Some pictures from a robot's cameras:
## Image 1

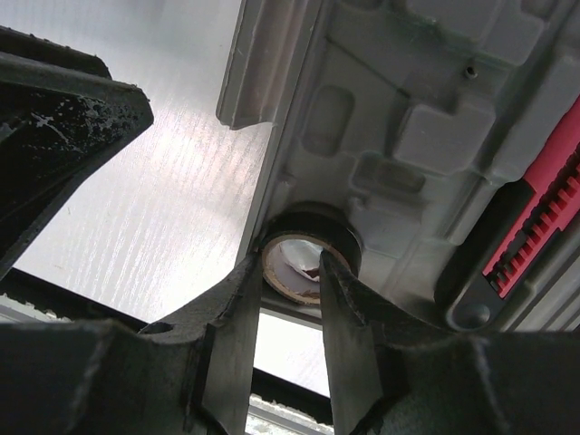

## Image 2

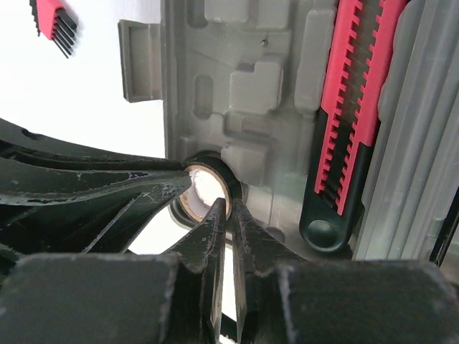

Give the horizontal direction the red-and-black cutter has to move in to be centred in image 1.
Left.
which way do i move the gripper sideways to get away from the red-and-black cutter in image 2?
Left.
